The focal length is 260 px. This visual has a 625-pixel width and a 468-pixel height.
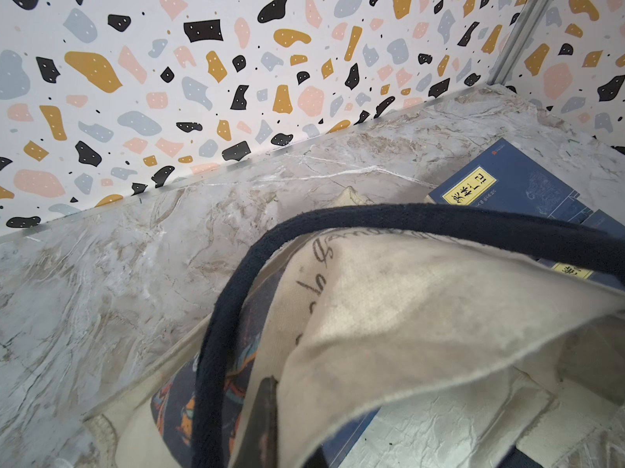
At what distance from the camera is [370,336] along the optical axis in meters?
0.09

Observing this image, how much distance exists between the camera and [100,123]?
372mm

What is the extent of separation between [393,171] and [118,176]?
1.628 feet

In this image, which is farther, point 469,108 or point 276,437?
point 469,108

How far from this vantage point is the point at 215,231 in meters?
0.41

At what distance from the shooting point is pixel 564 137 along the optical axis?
574 millimetres

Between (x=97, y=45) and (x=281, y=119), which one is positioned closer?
(x=97, y=45)

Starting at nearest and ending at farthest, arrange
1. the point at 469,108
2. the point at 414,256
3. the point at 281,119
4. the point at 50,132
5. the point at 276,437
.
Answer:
1. the point at 276,437
2. the point at 414,256
3. the point at 50,132
4. the point at 281,119
5. the point at 469,108

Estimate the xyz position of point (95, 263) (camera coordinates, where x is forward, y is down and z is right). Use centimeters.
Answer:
(36.7, 4.2, -33.2)

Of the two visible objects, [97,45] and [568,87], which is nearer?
[97,45]

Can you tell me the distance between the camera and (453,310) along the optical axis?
0.09 meters

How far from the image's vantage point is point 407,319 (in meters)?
0.09

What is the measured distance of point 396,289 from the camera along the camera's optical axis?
0.331 feet

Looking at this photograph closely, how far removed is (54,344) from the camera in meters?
0.30

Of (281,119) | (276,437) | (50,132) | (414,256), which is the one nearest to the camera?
(276,437)

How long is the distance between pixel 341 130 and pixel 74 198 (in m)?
0.54

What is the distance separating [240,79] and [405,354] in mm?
468

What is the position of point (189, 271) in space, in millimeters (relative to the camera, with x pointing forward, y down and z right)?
(369, 52, -183)

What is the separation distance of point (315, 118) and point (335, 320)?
0.53m

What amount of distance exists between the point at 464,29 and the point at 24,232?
89.8cm

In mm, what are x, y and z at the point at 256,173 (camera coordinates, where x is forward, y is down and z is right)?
(493, -106, -108)

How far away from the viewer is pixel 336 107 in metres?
0.56

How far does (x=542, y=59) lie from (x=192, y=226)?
820 mm
